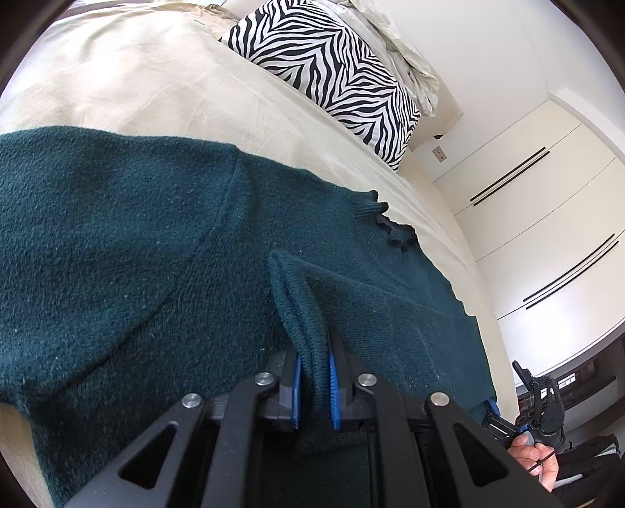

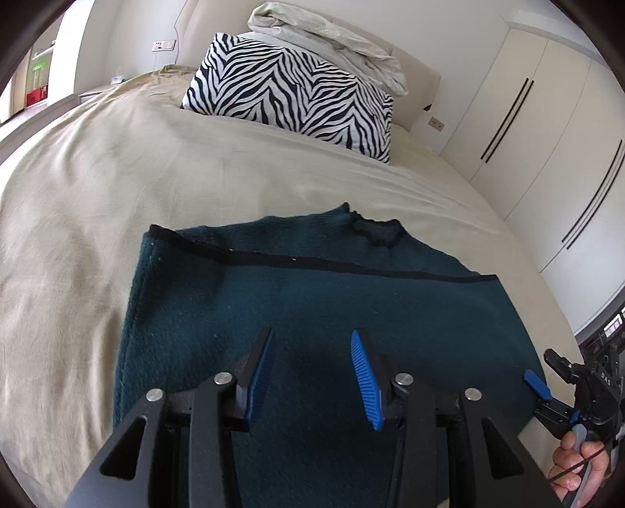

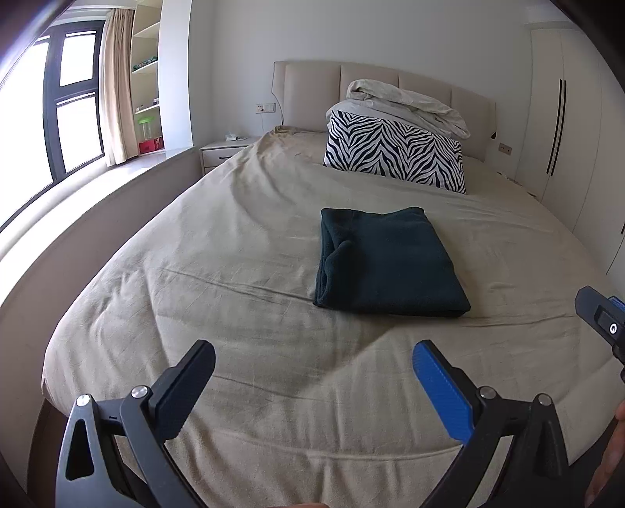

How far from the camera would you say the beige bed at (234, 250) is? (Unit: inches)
15.0 inches
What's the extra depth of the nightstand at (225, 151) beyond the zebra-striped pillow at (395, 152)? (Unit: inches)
29.3 inches
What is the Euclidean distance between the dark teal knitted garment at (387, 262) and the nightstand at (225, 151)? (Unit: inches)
65.0 inches
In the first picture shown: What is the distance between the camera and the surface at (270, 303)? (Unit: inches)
4.7 inches
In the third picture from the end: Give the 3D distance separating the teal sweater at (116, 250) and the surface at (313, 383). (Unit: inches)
4.0 inches
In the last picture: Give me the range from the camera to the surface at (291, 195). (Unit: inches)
23.0 inches
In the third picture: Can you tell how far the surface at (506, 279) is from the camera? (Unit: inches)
14.5 inches
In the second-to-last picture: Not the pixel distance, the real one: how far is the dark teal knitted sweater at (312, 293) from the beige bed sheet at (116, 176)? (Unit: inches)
10.3 inches
